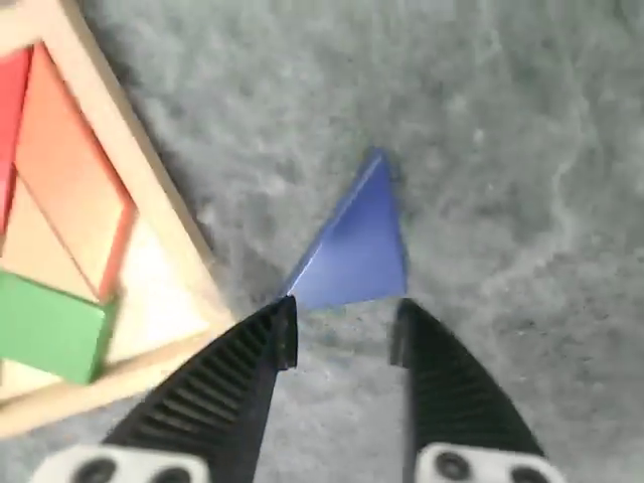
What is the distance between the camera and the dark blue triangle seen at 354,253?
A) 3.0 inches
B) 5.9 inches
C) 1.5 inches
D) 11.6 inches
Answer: B
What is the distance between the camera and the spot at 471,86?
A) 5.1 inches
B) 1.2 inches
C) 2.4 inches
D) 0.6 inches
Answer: A
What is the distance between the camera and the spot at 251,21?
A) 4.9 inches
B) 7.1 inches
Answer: A
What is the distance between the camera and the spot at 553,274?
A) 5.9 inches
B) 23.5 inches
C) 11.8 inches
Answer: A
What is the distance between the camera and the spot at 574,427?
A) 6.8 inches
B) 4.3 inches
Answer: A
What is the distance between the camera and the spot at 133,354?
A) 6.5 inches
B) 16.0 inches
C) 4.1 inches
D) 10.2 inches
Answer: A
